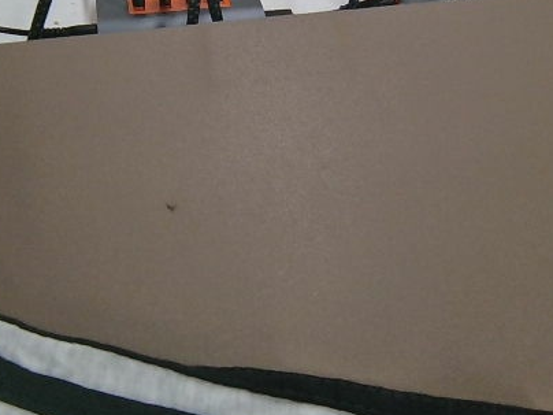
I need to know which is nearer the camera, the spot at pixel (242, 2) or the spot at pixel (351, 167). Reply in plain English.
The spot at pixel (351, 167) is nearer.

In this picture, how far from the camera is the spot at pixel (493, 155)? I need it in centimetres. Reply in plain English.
It's roughly 25.2 cm from the lens.

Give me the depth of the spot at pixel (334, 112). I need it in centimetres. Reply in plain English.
Depth: 25.0 cm.

